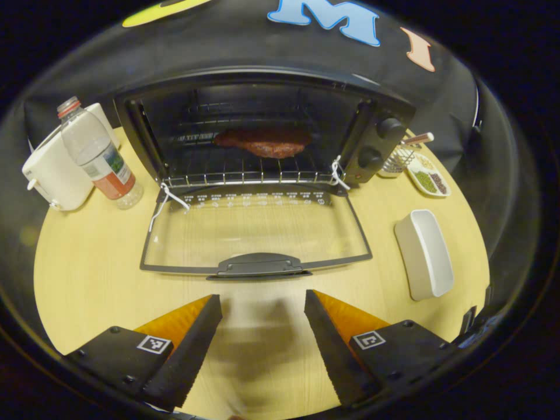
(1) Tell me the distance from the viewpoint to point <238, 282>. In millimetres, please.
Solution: 199
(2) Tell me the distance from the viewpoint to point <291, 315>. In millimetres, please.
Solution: 182
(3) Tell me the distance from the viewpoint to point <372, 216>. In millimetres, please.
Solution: 274
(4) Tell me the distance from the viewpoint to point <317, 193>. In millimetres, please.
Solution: 286
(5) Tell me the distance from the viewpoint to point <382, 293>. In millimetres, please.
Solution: 203
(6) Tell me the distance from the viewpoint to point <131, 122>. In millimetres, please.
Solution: 128
